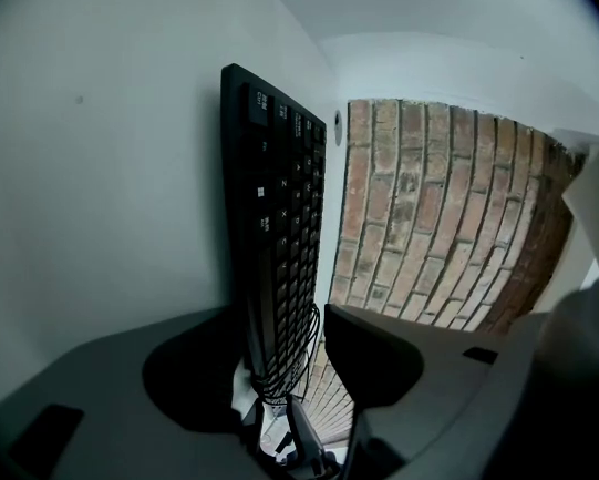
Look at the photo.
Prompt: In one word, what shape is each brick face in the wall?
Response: Rectangular

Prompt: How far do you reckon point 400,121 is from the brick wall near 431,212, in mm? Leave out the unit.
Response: 202

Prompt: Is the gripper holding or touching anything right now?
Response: It seems to have a black keyboard between its fingers.

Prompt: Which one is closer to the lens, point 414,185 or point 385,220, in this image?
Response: point 414,185

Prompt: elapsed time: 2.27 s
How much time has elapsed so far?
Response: The elapsed time is 2.27 s.

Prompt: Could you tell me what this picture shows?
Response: A wide-angle view from a gripper shows a black keyboard between its dark fingers, with a pale smooth surface on one side and exposed brickwork on the other.

